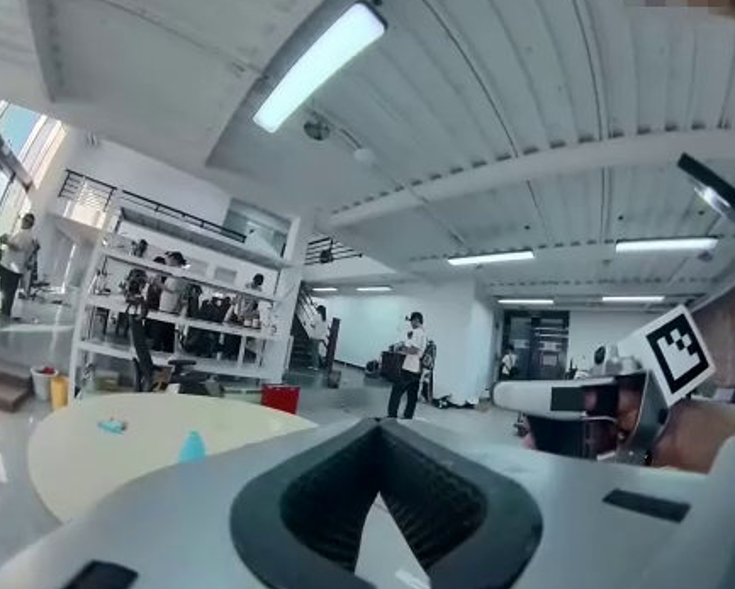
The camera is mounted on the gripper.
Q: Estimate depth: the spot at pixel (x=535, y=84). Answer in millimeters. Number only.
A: 1206
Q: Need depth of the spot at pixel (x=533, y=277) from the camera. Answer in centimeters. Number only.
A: 464.0
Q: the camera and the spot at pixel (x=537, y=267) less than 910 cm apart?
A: yes
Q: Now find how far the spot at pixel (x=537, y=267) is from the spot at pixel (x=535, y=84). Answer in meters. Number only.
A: 3.663
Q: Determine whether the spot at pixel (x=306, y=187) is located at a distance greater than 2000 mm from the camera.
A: yes
